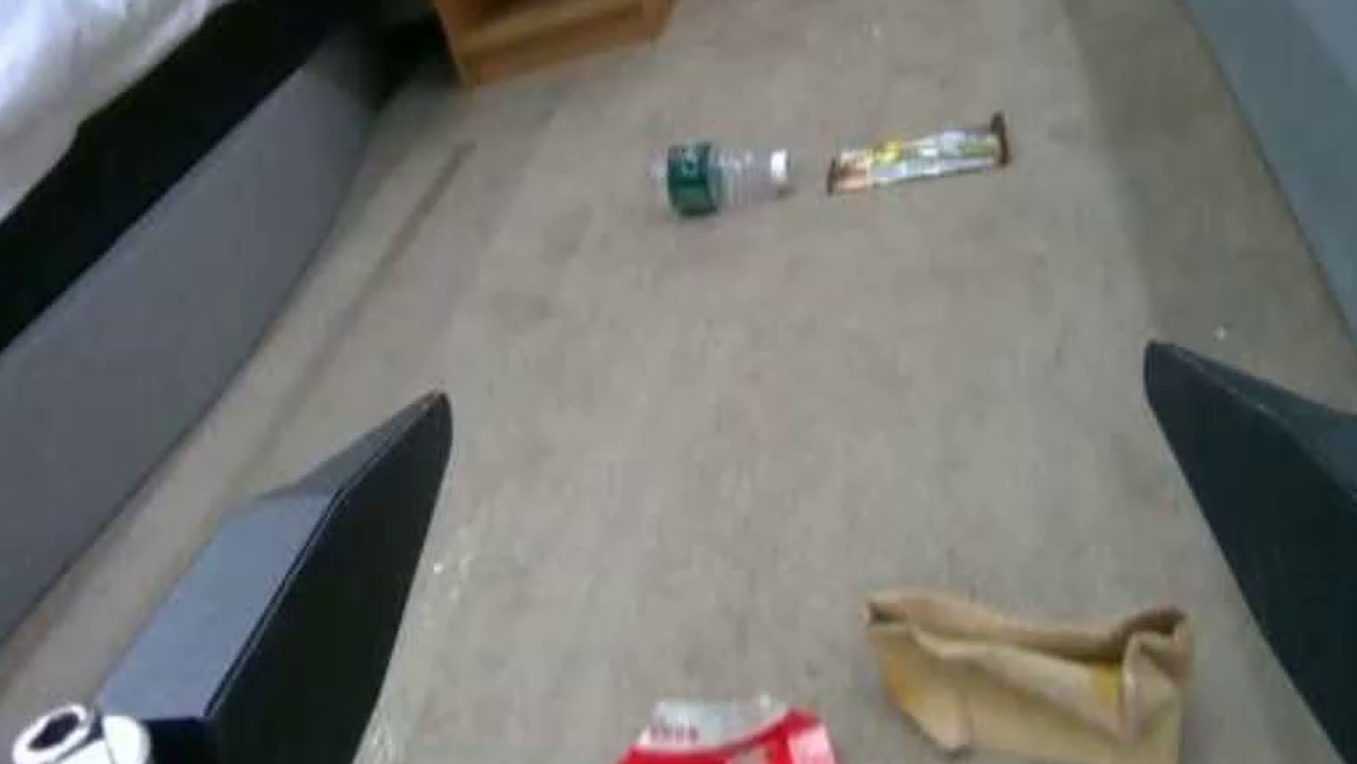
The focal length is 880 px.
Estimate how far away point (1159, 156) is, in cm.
88.2
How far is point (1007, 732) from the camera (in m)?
0.51
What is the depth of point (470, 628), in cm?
71.2
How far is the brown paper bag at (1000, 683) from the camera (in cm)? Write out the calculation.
Physical span ≈ 16.6 cm
Edges: (883, 675), (1182, 697)
Apparent span = √((1182 − 883)² + (697 − 675)²) = 300 px
Distance from the camera = focal length × physical span ÷ apparent span = 880 × 16.6 ÷ 300 = 48.7 cm
